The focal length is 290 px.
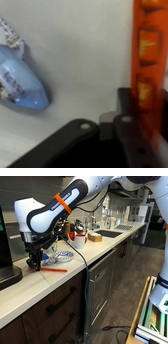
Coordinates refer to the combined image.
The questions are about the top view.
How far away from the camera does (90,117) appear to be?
17.9cm

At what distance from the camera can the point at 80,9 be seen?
157 millimetres

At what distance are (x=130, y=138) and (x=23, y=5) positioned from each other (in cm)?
9.9

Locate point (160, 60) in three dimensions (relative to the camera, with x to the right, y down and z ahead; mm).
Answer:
(40, -12, 149)

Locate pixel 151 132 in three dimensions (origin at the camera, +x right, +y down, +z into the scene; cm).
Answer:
(3.8, 2.7, 16.0)

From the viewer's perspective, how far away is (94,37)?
0.162 m

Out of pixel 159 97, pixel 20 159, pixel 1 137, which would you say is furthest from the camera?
pixel 1 137

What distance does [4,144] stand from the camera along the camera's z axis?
194 mm

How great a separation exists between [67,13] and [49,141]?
78 millimetres

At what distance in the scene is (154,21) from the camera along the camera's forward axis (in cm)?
14.2

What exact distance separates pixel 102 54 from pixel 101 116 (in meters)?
0.038

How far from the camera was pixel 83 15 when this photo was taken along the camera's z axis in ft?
0.520

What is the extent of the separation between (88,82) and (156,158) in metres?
0.084

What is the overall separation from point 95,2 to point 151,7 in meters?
0.032

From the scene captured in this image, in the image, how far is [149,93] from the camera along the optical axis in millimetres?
154

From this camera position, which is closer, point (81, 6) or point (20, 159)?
point (20, 159)

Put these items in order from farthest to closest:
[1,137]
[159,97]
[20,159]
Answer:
[1,137] → [159,97] → [20,159]

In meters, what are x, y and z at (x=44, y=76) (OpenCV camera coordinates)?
(-0.024, -0.004, 0.174)

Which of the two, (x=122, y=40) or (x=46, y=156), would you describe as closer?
(x=46, y=156)

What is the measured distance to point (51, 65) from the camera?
17.1cm

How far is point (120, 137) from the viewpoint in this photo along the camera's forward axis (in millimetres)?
108

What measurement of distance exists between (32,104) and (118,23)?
0.217 feet

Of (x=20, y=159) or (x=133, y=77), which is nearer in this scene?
(x=20, y=159)
